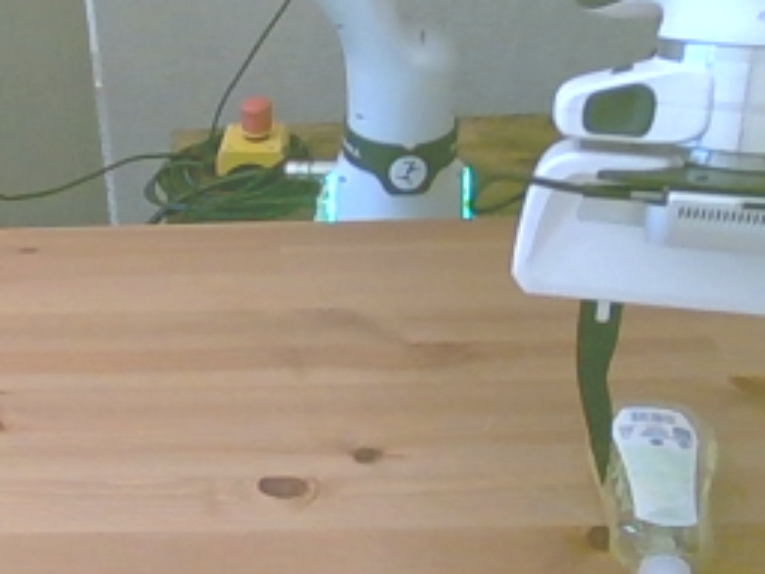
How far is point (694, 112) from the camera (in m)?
0.51
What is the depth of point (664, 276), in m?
0.56
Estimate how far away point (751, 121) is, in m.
0.50
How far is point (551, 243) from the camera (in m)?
0.57
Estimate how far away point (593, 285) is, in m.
0.57
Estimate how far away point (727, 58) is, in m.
0.50
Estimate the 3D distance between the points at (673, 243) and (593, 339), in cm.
6.2
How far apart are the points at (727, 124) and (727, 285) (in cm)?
8.2
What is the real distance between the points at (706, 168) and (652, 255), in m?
0.05
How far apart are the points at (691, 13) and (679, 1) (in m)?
0.01
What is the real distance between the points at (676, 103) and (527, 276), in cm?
10.7
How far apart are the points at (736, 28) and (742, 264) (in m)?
0.11
